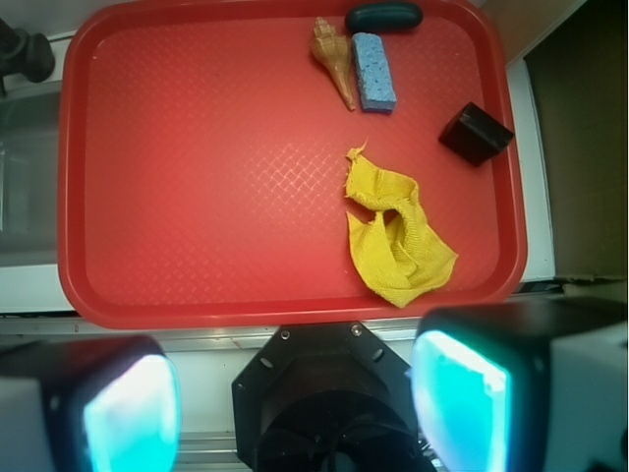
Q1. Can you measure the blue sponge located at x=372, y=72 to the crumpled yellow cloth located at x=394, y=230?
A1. 5.6 inches

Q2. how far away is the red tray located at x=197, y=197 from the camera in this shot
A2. 11.4 inches

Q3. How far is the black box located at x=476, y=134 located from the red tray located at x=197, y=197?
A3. 9.6 inches

